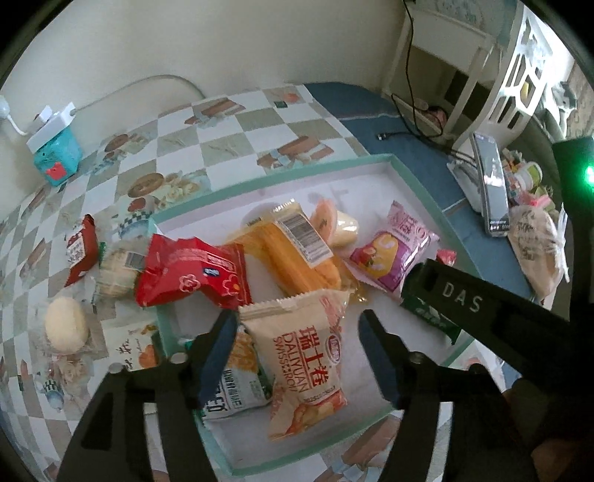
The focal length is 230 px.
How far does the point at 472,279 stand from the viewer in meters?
0.069

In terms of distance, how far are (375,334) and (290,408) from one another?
0.073 m

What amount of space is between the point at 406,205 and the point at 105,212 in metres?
0.383

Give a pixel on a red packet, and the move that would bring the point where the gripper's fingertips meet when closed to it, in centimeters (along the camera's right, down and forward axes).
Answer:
[193,274], offset (-6.5, -2.2, 0.4)

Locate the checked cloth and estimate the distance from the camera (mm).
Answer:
[237,134], 289 mm

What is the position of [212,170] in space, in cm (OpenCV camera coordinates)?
(-10.2, -10.3, 25.2)

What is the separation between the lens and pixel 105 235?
199mm

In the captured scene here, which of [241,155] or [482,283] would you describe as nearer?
[482,283]

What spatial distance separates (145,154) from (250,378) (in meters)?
0.330

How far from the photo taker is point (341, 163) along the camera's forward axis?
239mm

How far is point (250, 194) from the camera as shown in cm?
22.2

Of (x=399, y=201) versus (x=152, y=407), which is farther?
(x=399, y=201)

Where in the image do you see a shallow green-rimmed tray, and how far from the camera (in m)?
[412,181], 0.244 m

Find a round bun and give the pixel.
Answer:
[67,329]

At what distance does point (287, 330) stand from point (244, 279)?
0.077 meters

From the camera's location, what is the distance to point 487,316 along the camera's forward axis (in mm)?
58

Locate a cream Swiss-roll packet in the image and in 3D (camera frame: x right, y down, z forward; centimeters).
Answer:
(307,366), at (0.6, 6.0, 11.2)

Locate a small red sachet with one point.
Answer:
(80, 255)

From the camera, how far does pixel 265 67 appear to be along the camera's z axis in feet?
1.112

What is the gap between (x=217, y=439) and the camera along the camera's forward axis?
130mm

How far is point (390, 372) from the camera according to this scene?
0.071 meters

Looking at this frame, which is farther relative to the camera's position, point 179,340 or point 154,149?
point 154,149

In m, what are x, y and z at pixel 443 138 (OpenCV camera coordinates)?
(0.308, -0.243, 0.357)
